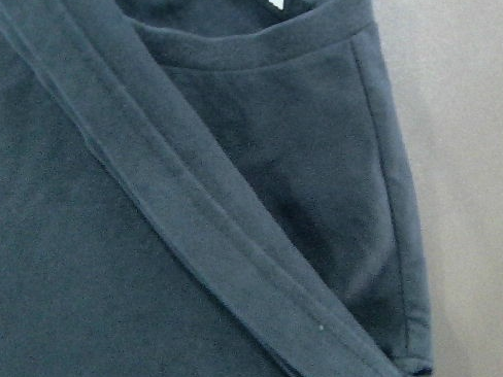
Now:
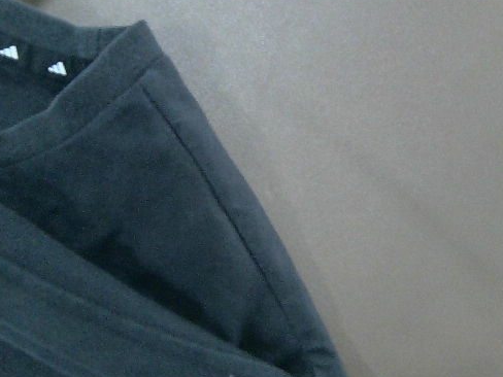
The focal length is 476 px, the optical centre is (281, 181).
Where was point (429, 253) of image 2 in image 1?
out of view
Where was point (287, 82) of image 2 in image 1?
[469, 85]
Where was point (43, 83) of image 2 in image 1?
[257, 10]
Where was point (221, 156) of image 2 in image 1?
[396, 129]
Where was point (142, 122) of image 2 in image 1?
[339, 75]
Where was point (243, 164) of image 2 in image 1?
[406, 142]
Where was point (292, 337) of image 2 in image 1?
[404, 302]
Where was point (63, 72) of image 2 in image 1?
[280, 6]
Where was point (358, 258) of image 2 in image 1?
[479, 258]
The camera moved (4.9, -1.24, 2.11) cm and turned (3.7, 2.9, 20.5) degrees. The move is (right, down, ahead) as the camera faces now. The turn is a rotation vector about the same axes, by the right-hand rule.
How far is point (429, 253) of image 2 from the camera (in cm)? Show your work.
In image 1: out of view, so can't triangulate
Depth ≈ 16.7 cm
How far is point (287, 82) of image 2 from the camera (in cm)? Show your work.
In image 1: (469, 85)
Lens distortion: small
With the camera's turn undone = (469, 85) rotated by (-3.7, -2.9, -20.5) degrees = (401, 64)
Parallax in x = 401 - 287 = 114 px
Pixels from centre = 401 - 281 = 120 px
Depth = (focal length × move right - pixels from centre × move ahead) / parallax = (476 × 4.9 - 120 × 2.11) / 114 = (2332.4 - 253.2) / 114 = 2079.2 / 114 = 18.2 cm
